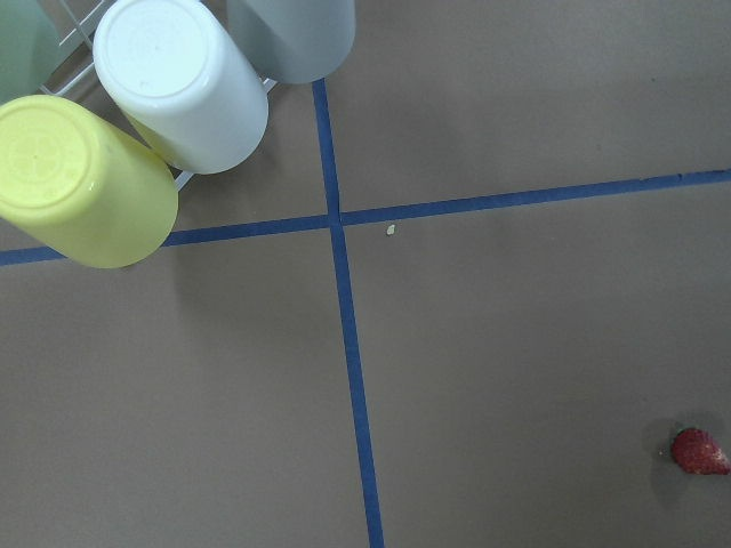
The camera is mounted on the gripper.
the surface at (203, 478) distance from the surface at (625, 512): 0.295 m
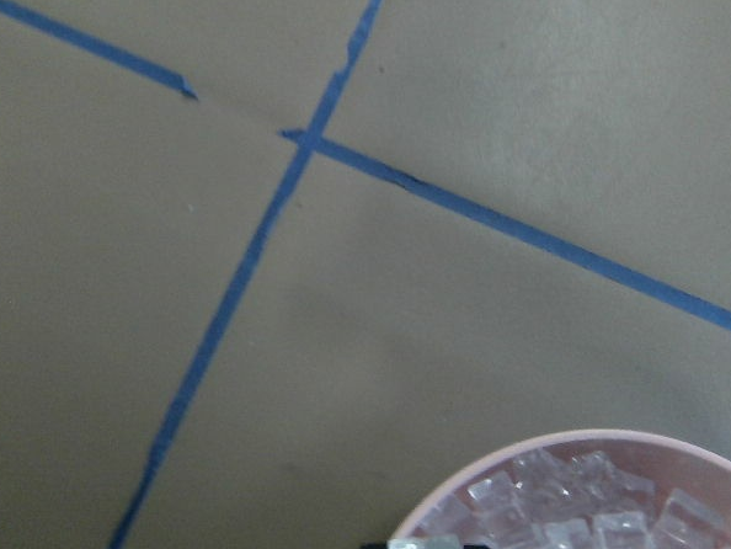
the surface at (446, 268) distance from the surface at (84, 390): 0.213 m
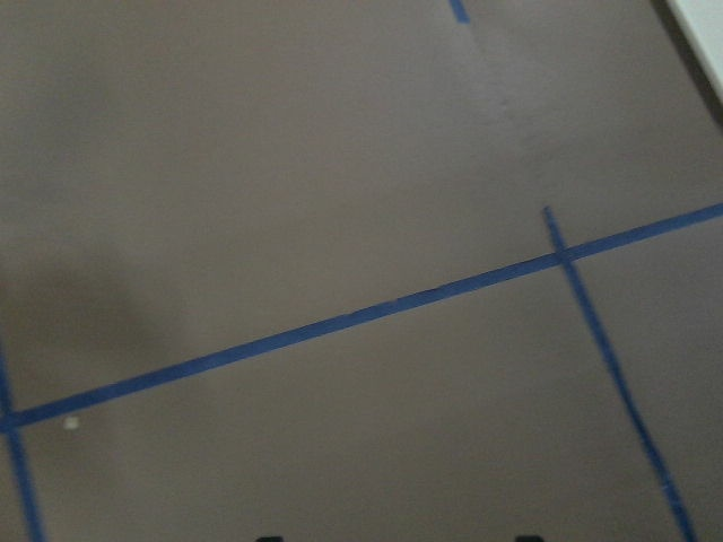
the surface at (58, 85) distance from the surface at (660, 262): 0.461 m
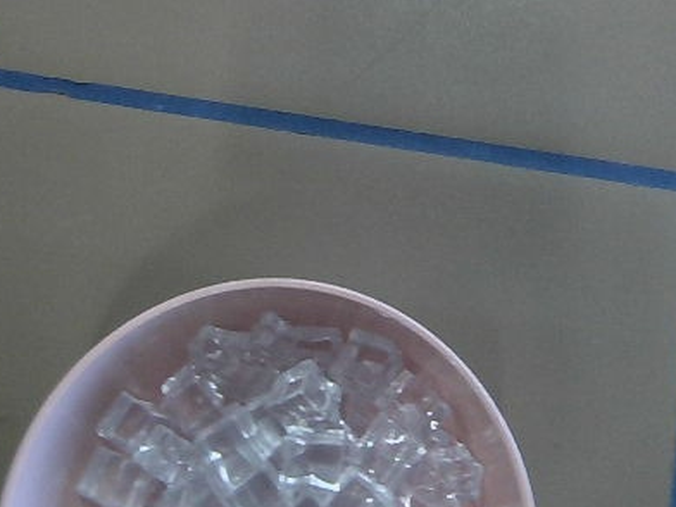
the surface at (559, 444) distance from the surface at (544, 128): 0.158 m
